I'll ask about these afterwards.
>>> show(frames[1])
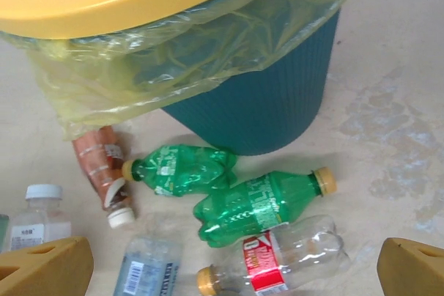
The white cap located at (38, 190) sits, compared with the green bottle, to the left in the photo.
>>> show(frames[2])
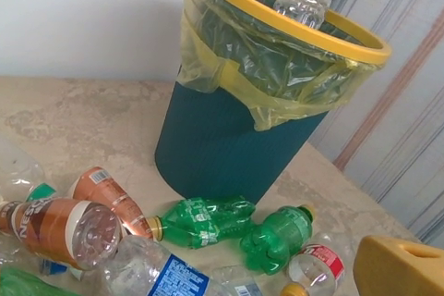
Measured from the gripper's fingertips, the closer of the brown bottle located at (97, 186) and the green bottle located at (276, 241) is the brown bottle.
